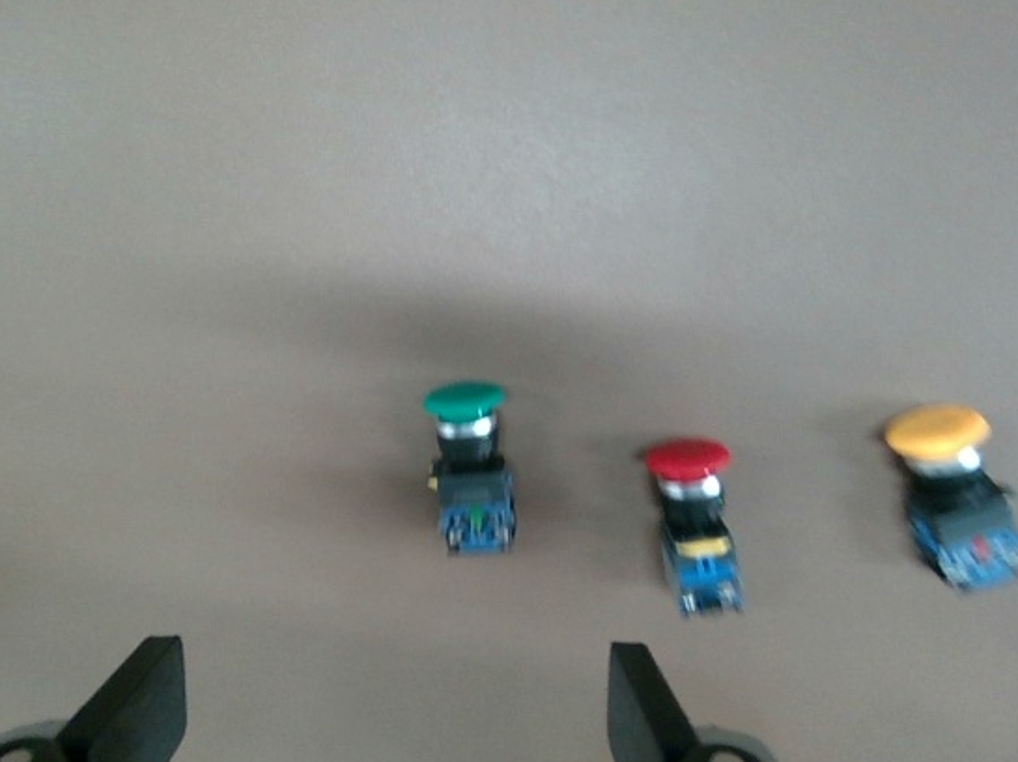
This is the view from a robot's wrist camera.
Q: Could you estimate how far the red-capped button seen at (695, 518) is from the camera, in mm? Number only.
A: 336
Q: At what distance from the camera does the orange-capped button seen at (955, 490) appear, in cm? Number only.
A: 32.6
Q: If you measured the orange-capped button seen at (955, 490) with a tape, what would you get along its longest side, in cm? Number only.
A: 8.6
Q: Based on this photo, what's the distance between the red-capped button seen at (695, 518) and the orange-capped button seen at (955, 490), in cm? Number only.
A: 11.7
